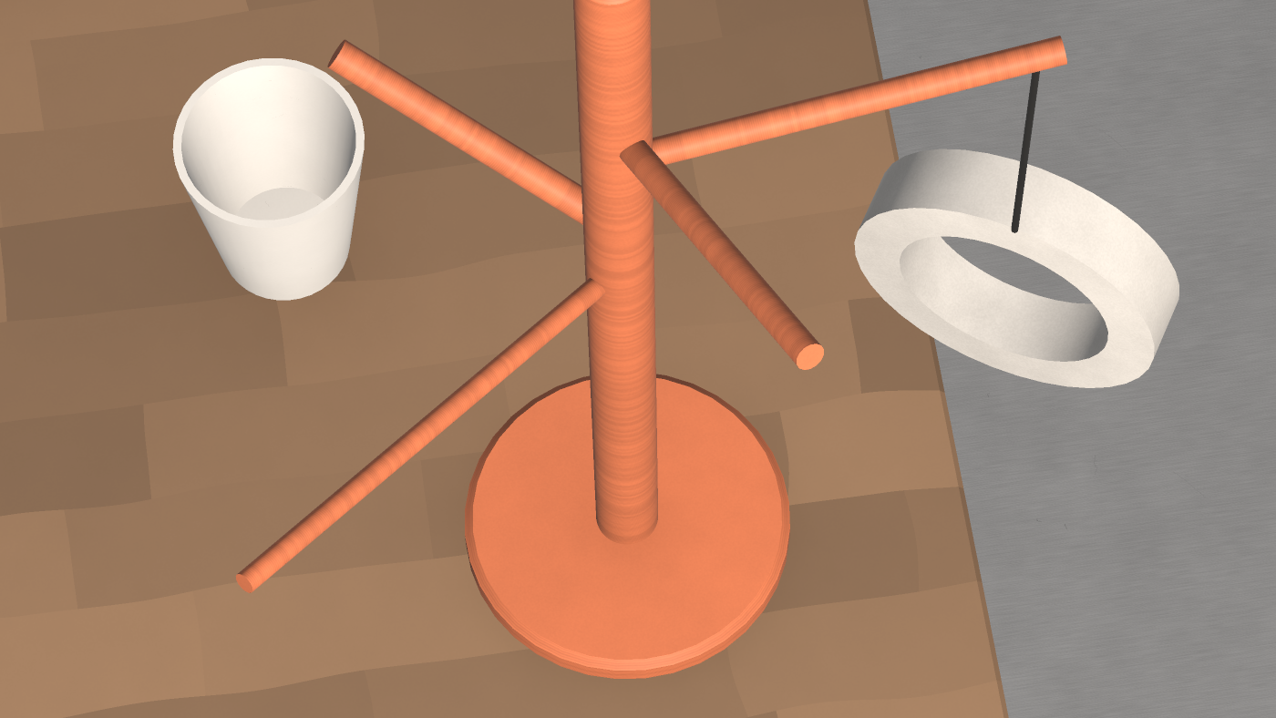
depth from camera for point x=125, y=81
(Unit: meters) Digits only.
1.83
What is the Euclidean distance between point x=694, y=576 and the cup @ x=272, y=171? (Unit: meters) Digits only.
0.23
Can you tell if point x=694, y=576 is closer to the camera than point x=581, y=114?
No
